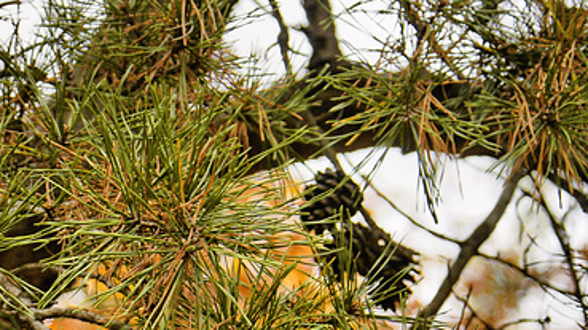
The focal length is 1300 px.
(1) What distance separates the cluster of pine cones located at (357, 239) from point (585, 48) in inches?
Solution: ~5.4 inches
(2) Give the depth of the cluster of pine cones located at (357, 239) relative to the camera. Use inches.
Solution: The cluster of pine cones located at (357, 239) sits about 25.3 inches away.
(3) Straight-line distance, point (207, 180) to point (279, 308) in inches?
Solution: Approximately 2.3 inches.
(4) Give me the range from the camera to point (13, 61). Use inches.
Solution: That's 24.4 inches.
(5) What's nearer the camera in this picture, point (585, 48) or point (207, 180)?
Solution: Point (207, 180) is closer.
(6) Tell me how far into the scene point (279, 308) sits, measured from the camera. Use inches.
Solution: Approximately 20.0 inches.
